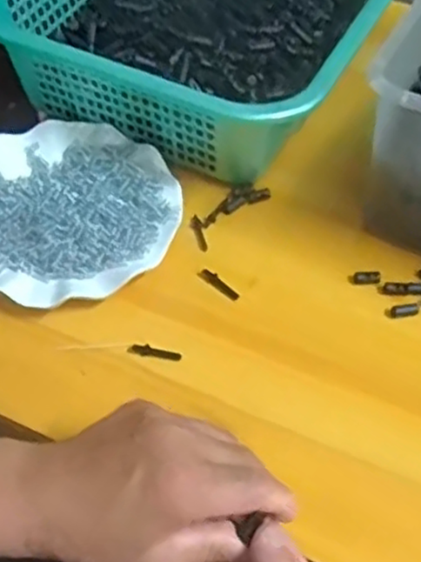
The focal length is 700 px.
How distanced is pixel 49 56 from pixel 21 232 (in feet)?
0.50

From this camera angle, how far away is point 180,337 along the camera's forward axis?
0.50m

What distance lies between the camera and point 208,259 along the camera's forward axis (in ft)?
1.79

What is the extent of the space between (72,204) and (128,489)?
281mm

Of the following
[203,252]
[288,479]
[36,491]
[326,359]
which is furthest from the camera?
[203,252]

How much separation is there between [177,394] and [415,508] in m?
0.17

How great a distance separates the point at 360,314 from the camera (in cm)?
52.4

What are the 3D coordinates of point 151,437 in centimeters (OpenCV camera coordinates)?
(-2.8, 7.6, 33.4)

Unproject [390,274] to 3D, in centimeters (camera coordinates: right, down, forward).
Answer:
(13.5, -0.4, 54.5)

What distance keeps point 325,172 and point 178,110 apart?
142 millimetres

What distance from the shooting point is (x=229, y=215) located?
1.883 feet

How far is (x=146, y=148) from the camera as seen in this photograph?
583 millimetres

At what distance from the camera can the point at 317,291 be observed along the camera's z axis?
1.754 feet

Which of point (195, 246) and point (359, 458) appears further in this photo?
point (195, 246)

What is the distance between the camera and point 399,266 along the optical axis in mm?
550

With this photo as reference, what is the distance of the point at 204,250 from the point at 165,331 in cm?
8.2

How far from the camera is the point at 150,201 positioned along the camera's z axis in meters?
0.55

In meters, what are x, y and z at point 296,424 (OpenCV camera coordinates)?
(0.057, 0.097, 0.471)

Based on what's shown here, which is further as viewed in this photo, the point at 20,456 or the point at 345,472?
the point at 345,472

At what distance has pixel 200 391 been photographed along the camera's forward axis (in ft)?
1.57

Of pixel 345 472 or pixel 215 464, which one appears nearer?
pixel 215 464

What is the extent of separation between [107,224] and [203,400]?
0.15 m

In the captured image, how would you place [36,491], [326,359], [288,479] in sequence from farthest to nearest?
[326,359] > [288,479] > [36,491]
